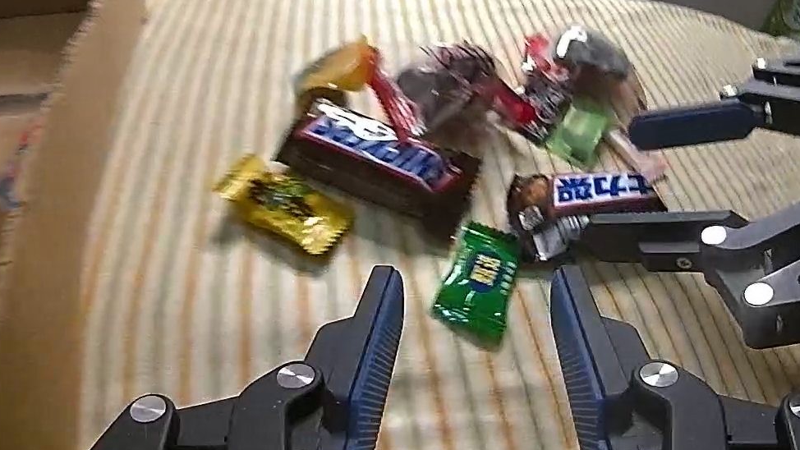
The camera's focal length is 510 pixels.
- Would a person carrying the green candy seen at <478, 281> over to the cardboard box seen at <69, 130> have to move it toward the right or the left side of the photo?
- Left
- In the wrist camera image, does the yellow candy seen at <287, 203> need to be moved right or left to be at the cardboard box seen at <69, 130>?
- Left
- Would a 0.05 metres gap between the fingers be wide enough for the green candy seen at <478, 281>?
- Yes
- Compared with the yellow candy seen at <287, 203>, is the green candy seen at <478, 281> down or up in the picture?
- Down
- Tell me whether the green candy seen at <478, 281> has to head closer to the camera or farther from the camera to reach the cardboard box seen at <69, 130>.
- Closer
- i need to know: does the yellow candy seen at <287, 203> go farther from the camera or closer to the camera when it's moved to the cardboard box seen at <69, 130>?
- Closer
